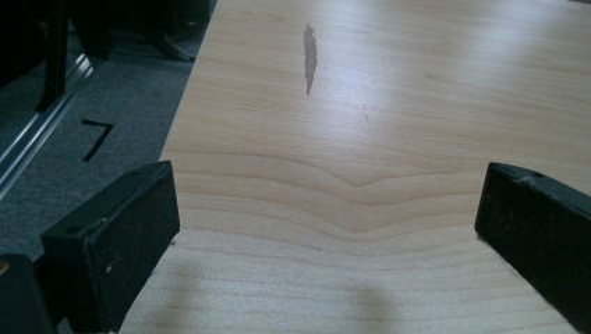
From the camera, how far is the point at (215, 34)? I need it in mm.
211
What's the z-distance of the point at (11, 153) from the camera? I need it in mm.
981
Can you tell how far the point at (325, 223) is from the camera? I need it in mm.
130
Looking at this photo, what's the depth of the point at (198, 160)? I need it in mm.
141
